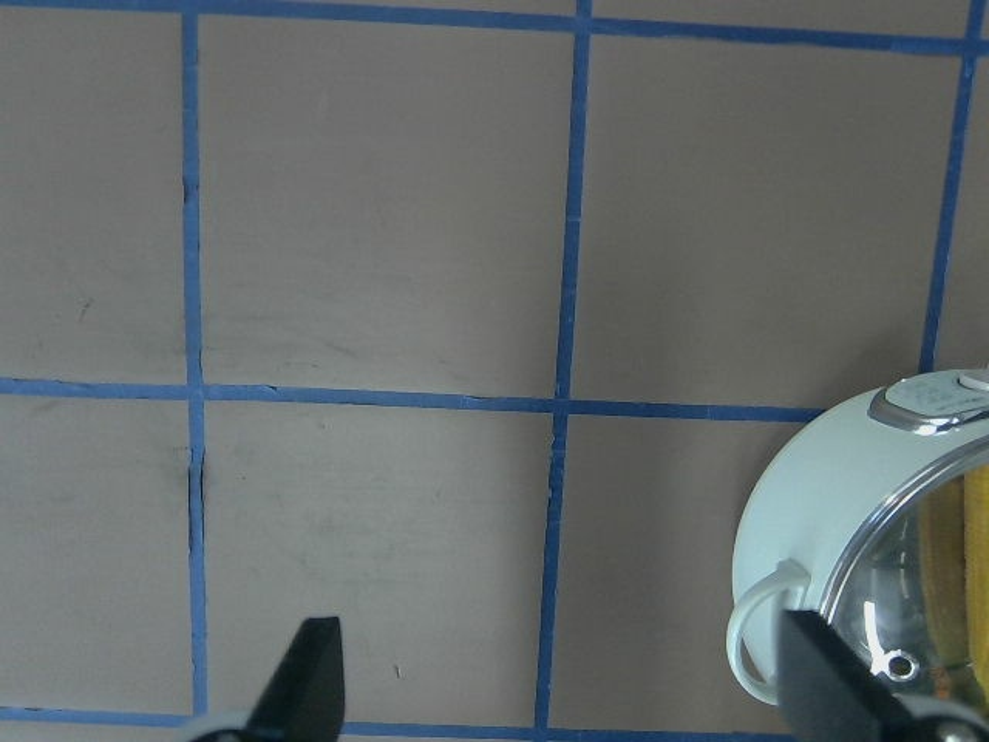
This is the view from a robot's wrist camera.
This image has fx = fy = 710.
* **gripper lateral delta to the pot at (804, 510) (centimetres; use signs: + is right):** 15.9
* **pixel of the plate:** not in frame
